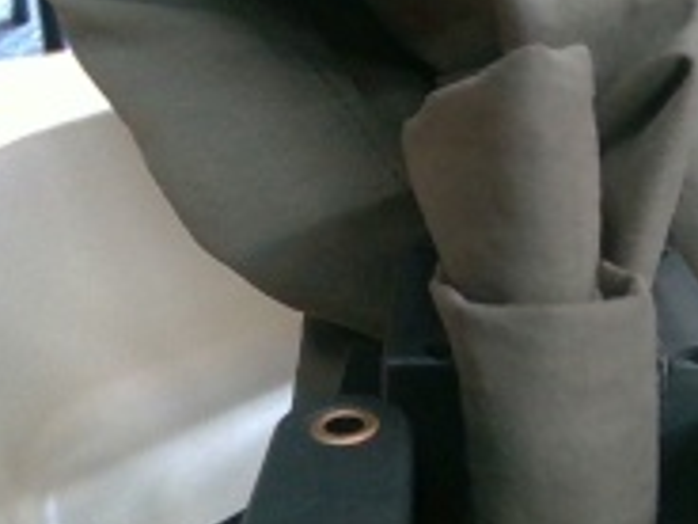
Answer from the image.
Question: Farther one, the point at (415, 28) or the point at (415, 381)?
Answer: the point at (415, 28)

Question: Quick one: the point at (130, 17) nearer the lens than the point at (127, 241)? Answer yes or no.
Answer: yes

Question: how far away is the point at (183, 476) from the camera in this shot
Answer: 22.3 centimeters

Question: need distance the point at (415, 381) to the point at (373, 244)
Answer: 2.9 centimeters

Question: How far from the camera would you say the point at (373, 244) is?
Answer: 10.5 centimeters

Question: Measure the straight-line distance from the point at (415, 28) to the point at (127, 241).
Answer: 11.3 centimeters

